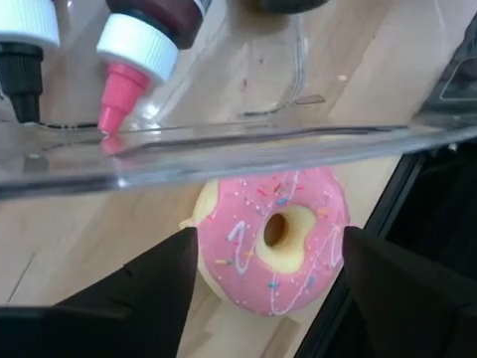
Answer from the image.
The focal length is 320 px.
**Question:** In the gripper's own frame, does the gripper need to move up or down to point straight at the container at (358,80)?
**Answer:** Up.

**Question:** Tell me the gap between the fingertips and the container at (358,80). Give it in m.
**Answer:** 0.137 metres.

